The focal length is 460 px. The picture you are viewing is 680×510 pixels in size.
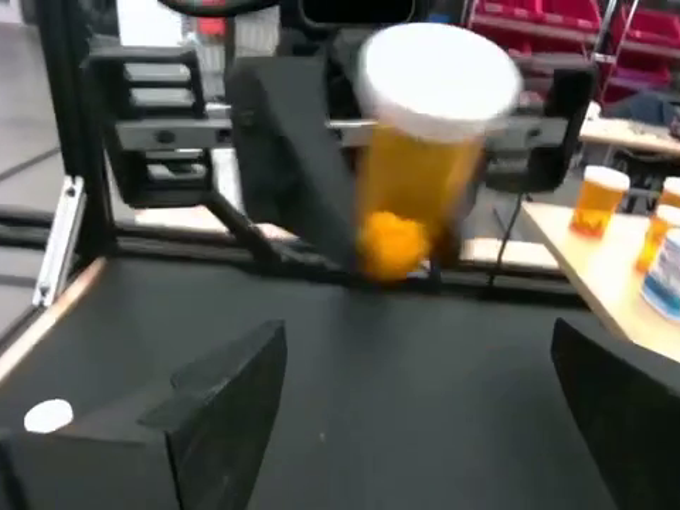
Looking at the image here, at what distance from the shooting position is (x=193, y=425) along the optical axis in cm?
6.4

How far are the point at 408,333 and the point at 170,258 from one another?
1.063 ft

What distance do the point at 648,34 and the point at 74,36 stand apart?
4.624m

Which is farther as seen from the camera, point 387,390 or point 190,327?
point 190,327

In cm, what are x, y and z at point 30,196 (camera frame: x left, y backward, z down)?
(158.8, -246.9, -30.3)

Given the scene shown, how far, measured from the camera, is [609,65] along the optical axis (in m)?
3.777

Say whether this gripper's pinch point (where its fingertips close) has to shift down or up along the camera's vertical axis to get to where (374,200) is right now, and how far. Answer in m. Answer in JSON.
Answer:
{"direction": "up", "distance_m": 0.032}

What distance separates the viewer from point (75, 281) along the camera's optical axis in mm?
557

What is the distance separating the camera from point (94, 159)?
55.6cm

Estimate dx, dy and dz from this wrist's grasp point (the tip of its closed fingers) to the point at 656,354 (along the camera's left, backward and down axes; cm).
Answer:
(-3.9, 2.9, -0.1)

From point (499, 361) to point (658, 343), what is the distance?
205 millimetres

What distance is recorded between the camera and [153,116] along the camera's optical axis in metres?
0.172

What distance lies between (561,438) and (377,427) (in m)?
0.179

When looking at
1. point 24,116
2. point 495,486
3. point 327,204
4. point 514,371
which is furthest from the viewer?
point 24,116

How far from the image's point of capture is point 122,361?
0.452 m

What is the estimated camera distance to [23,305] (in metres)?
0.515

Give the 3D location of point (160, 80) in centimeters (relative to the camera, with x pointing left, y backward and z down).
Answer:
(6.3, -16.5, -6.1)

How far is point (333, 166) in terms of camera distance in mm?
137

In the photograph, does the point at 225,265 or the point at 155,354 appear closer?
the point at 155,354

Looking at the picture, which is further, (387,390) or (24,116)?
(24,116)

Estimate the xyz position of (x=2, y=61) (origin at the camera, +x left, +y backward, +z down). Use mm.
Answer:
(3330, -4767, -1914)

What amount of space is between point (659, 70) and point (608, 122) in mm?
1909

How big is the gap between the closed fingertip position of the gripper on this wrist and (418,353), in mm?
414

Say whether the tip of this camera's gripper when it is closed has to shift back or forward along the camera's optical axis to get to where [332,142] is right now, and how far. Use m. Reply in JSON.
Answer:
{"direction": "forward", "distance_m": 0.035}

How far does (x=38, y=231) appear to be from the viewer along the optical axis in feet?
2.027

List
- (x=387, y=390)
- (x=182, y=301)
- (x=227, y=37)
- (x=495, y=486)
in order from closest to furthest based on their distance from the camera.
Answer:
(x=495, y=486) < (x=387, y=390) < (x=182, y=301) < (x=227, y=37)

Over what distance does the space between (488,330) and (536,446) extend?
0.555 feet
